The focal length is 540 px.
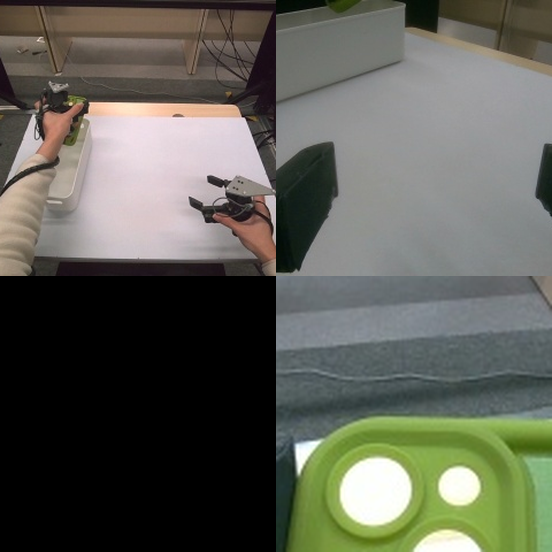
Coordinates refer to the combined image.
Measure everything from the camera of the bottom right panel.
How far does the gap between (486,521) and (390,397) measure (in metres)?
1.286

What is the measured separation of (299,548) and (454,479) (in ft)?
0.092

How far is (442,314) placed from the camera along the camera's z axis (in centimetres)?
165.7

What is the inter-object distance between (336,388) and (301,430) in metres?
0.168

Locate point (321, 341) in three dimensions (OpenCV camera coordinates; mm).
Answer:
(-260, -207, 1567)

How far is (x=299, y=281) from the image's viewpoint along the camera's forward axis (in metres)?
1.823

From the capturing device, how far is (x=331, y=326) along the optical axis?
1617mm

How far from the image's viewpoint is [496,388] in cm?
138.4

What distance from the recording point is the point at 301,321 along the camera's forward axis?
1.643m

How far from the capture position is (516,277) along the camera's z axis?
1.820 meters

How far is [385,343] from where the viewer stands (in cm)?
154.6

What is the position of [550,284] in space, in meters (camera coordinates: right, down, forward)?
(0.430, -0.403, 1.652)

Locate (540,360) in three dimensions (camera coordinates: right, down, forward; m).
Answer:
(0.354, -0.146, 1.466)

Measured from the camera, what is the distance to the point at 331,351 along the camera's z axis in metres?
1.525

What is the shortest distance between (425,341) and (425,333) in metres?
0.038

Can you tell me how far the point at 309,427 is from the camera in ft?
4.282
